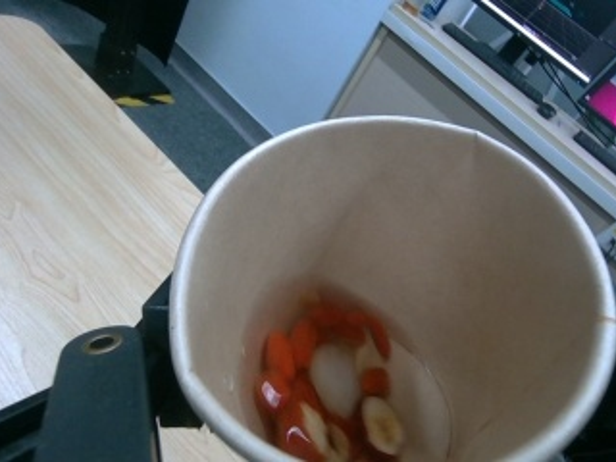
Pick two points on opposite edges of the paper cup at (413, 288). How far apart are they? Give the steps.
Physical span ≈ 7.2 cm
Edge pixels: (172, 288), (613, 288)
Span in pixels = 613 - 172 = 441 px
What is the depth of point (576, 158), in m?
1.16
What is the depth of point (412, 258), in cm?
12.2
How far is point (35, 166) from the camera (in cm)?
40.6
